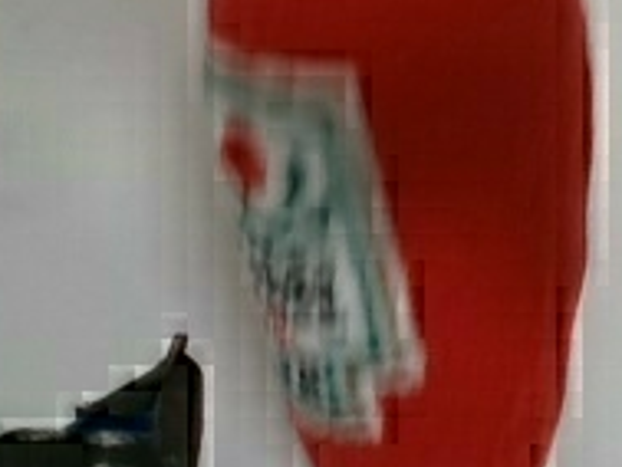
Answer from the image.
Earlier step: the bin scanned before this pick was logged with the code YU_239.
Tell me how far into the scene the spot at (363, 146) sits, measured from the camera. Use centimeters. Answer: ~20.0 centimeters
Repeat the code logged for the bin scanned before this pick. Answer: YU_239
Distance of the bottle at (419, 143) from the lens (centimeters)? Answer: ~20.2 centimeters
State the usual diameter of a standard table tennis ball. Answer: 40 mm
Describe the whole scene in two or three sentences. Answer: A large red object, which looks like a bottle or similar container, stands out against a plain pale grey background, with a blurry white and green label on its left side. A dark, pointed part, probably a gripper finger, reaches in at the lower left. The image is blurry and the label's text can't be read.
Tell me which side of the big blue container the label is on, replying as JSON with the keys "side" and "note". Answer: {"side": "left", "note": "The container is red, not blue."}
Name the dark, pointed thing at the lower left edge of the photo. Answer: Probably a gripper finger
